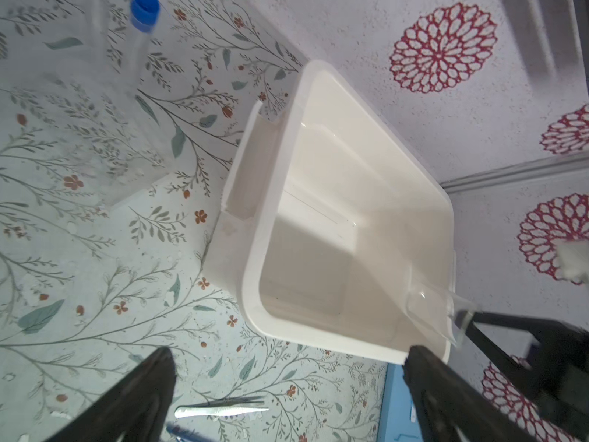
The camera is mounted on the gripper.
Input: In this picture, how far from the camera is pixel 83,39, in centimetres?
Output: 26.3 cm
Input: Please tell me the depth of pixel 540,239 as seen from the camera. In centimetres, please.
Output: 64.1 cm
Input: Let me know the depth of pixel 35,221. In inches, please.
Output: 8.9 in
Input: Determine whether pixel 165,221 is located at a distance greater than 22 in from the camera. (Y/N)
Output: N
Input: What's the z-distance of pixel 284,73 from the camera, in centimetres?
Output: 43.7 cm
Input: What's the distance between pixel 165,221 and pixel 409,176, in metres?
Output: 0.328 m
